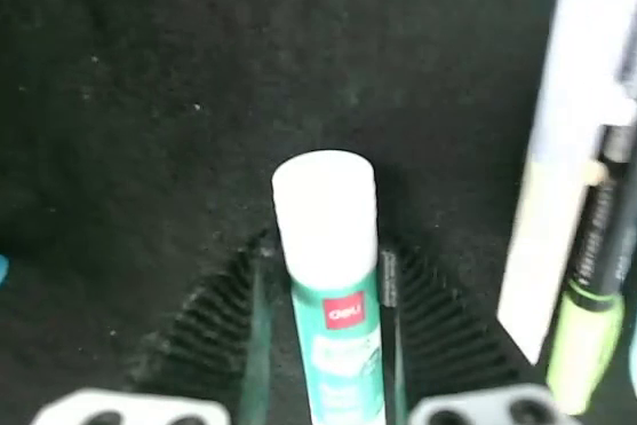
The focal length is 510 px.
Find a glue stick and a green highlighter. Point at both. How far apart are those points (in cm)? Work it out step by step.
Glue stick: pixel (324, 187), depth: about 10.6 cm
Green highlighter: pixel (590, 312), depth: about 12.5 cm
Gap in the image plane: about 6.9 cm
Depth gap = 12.5 - 10.6 = 1.9 cm
Distance = sqrt(gap in the image plane^2 + depth gap^2) = sqrt(6.9^2 + 1.9^2) = 7.2 cm
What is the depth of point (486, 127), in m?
0.112
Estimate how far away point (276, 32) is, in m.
0.104
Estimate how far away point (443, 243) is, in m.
0.127
